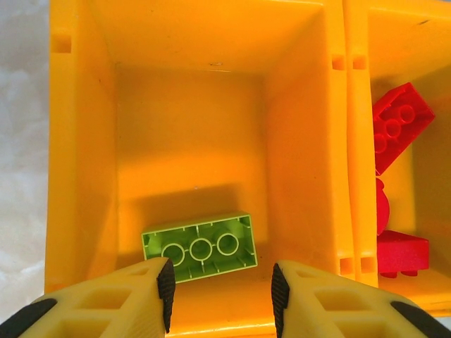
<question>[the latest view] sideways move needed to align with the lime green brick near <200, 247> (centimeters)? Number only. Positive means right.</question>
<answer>-1.3</answer>
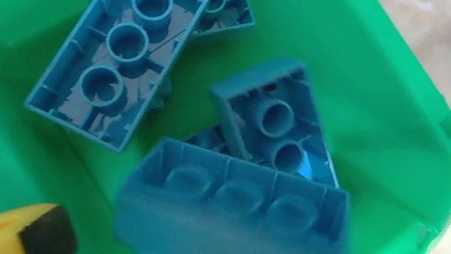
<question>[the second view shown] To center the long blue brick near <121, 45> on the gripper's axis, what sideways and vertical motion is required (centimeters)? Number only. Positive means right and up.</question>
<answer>[-4.6, 2.4]</answer>
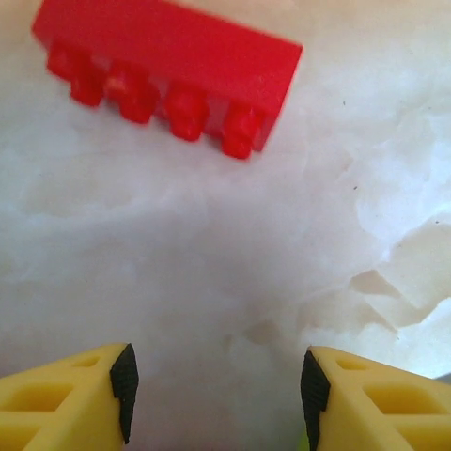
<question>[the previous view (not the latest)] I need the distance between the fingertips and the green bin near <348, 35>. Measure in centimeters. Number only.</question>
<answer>7.2</answer>
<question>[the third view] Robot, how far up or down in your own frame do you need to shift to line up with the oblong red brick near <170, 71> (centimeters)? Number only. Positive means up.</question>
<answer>6.7</answer>
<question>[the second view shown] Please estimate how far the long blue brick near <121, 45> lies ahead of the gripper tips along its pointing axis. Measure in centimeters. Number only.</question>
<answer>5.4</answer>
